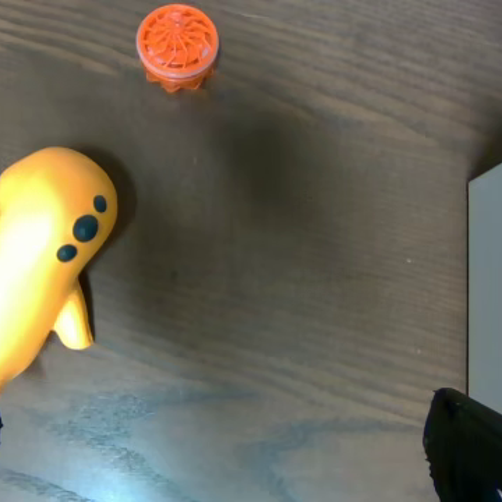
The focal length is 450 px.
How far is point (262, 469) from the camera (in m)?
0.256
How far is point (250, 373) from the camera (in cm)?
26.7
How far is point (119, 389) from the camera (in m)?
0.261
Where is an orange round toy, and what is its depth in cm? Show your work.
Pixel: (176, 32)
Edges: (137, 48), (218, 48)
Size in the image = 218 − 137 = 81 px
True size ≈ 5.0 cm
Distance from the camera = focal length × true size / size in the image = 450 × 5.0 / 81 = 27.8 cm
